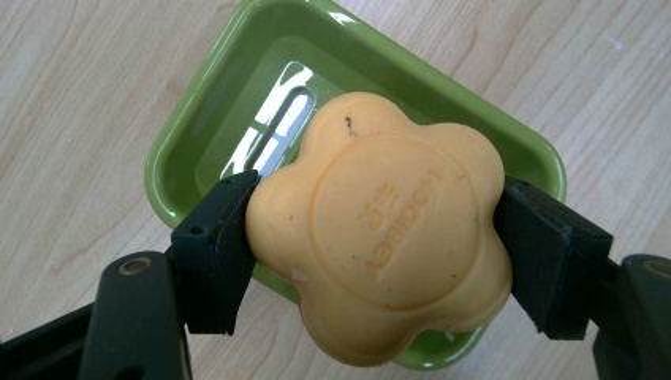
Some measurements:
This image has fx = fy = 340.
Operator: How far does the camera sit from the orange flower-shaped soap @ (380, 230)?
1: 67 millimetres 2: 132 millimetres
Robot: 1
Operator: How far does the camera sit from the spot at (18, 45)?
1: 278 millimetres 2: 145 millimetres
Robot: 2
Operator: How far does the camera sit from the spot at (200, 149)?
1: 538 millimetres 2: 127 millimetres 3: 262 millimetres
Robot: 2
